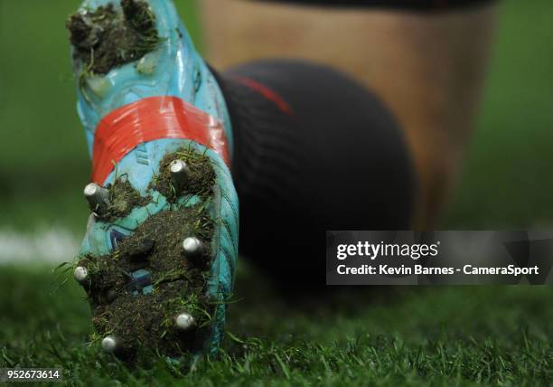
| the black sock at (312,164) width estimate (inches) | 4.3 |
